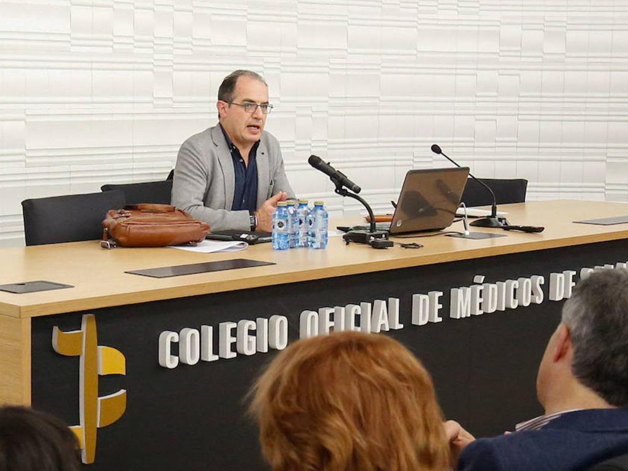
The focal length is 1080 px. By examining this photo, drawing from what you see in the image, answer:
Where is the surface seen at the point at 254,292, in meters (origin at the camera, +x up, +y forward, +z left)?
(-0.17, 3.29, 0.18)

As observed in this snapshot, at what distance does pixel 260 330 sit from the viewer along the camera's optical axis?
10.9 ft

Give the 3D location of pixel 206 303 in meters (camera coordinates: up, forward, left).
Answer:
(-0.20, 3.16, 0.31)

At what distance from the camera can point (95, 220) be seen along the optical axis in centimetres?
414

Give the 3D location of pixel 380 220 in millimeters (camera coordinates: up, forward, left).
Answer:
(64, 4655, -286)

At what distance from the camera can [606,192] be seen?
7553 millimetres

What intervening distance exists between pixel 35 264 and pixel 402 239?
1.47m

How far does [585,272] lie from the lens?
14.8ft

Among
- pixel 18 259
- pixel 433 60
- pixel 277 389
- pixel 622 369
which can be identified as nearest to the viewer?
pixel 277 389

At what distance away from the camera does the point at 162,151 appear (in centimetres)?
578

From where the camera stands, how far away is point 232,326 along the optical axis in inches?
127

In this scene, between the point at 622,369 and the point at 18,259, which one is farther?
the point at 18,259

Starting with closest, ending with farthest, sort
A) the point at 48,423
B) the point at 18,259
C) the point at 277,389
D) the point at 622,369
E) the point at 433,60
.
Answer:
the point at 48,423, the point at 277,389, the point at 622,369, the point at 18,259, the point at 433,60

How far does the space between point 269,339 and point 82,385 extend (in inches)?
26.9

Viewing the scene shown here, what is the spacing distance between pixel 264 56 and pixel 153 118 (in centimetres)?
81

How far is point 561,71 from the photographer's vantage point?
7.43m

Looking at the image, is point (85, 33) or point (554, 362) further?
point (85, 33)

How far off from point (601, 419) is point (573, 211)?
3672mm

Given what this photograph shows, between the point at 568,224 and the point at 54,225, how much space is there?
7.31ft

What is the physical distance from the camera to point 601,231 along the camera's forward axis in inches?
179

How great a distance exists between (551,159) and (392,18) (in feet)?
5.26

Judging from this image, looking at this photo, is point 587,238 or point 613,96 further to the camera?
point 613,96

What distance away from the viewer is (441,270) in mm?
3897
